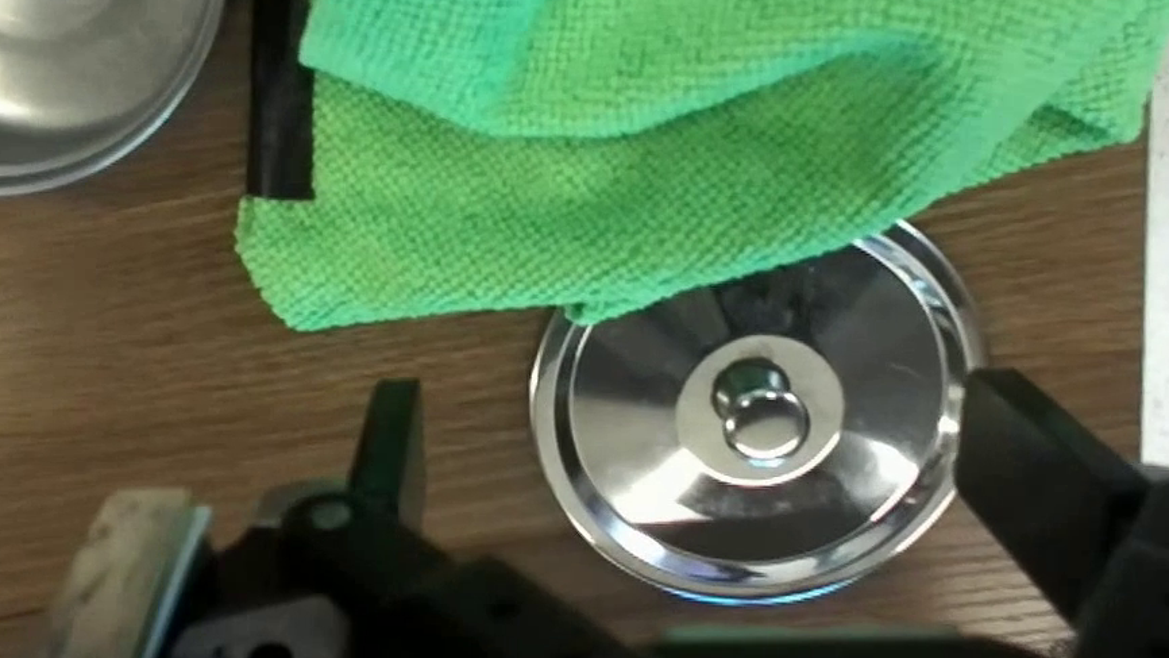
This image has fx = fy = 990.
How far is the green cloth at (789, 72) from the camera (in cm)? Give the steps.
Physical size: about 15.6 cm
Edges: (319, 72), (1153, 72)
Apparent size = 1153 - 319 = 834 px
Depth = focal length * physical size / apparent size = 990 * 15.6 / 834 = 18.5 cm
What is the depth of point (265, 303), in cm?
22.2
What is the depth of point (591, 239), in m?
0.19
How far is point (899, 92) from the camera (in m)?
0.17
